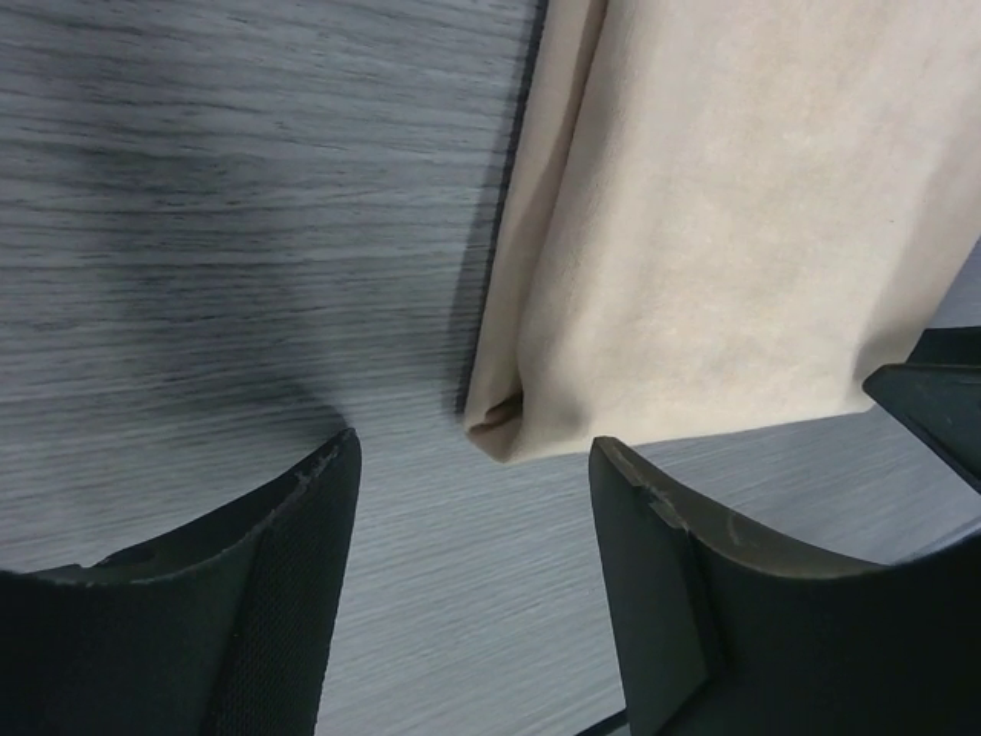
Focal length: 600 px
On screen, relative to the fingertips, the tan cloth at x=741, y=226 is higher.
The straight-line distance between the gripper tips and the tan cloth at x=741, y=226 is 9 centimeters.
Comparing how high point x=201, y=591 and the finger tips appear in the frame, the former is lower.
